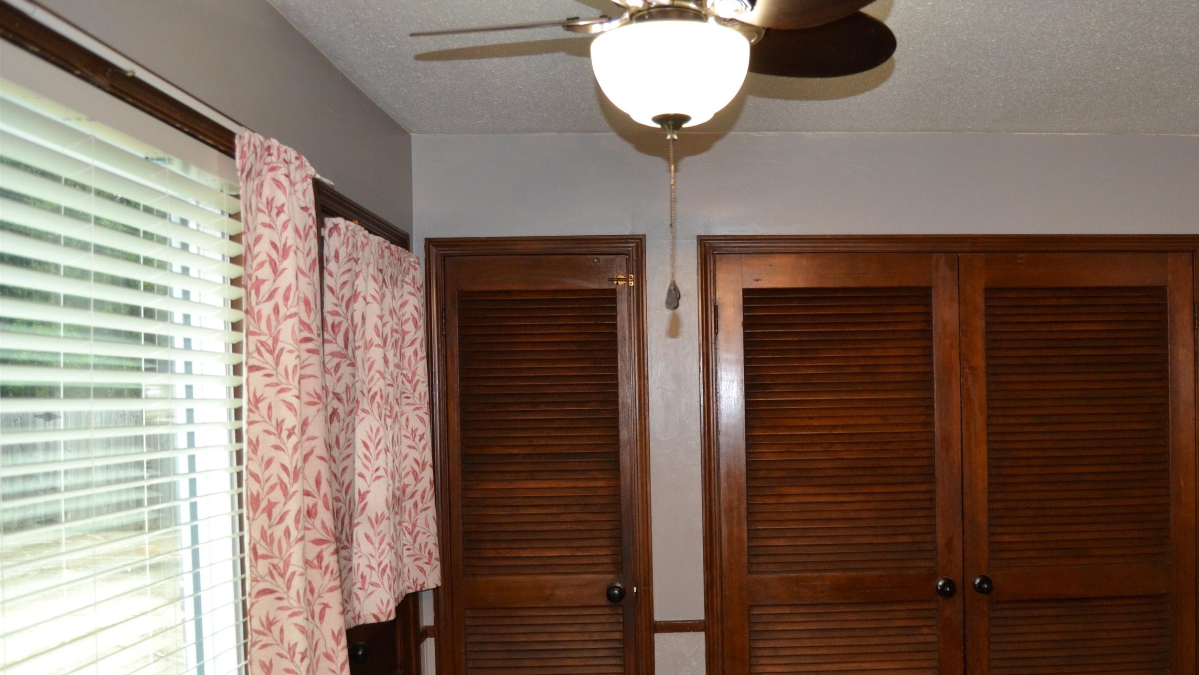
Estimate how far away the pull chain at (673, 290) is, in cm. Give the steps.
Endpoints: (675, 113), (666, 308)
Physical span ≈ 32.9 cm
Span in pixels = √((675 − 666)² + (308 − 113)²) = 195 px
Focal length ≈ 1100 px
Distance from the camera = focal length × physical span / span in pixels = 1100 × 32.9 / 195 = 185.6 cm
